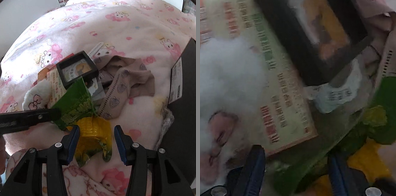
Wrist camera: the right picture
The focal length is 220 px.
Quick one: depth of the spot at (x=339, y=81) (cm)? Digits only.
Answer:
14.6
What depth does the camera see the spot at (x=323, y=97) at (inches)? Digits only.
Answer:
5.4
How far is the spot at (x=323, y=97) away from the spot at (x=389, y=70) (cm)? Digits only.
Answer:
7.8
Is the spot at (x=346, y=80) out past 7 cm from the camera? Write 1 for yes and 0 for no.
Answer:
1
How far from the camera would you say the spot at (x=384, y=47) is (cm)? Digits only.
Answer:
17.9
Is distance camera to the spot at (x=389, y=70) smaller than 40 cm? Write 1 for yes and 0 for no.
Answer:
1
